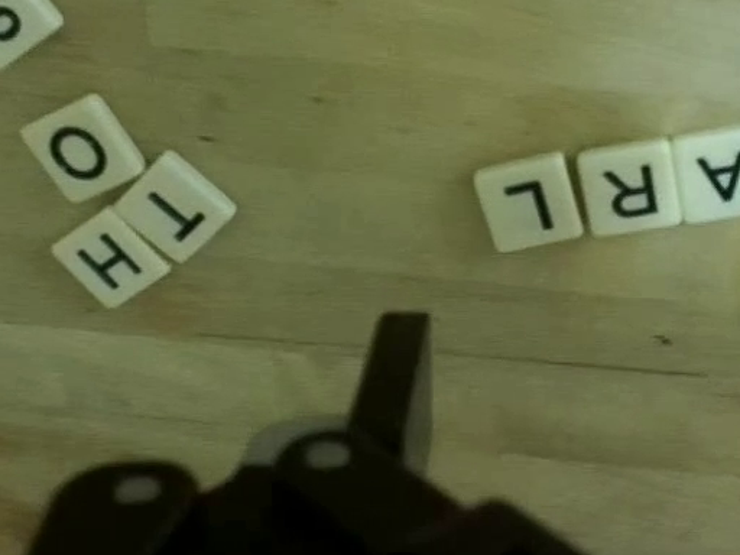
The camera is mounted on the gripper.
In camera coordinates, the point at (646, 418) has a depth of 24.0 cm.
Relative to the camera, the point at (549, 503) sits at a depth of 25.8 cm.
The point at (126, 44) has a depth from the camera of 21.4 cm.
The point at (694, 405) lies at roughly 23.6 cm from the camera.
